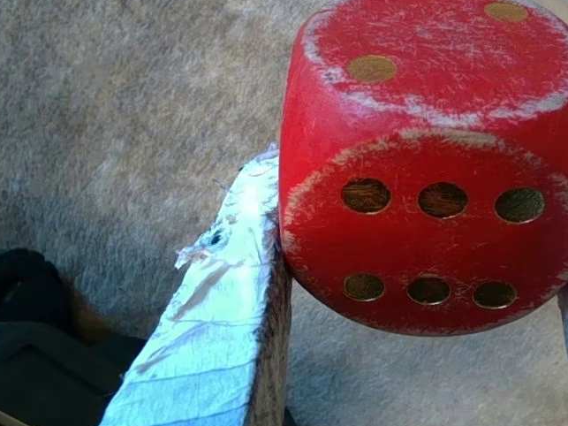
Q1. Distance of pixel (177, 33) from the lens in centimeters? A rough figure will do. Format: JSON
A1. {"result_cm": 47}

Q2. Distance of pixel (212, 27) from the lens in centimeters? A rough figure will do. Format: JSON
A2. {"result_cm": 47}

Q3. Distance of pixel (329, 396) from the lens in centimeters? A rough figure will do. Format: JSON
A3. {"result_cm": 55}

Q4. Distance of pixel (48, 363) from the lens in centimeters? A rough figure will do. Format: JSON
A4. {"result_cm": 36}

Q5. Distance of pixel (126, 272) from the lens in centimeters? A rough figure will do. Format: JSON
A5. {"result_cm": 54}

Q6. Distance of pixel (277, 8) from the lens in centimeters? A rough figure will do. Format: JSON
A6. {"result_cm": 45}

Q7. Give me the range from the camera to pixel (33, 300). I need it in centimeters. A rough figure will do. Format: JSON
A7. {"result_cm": 51}

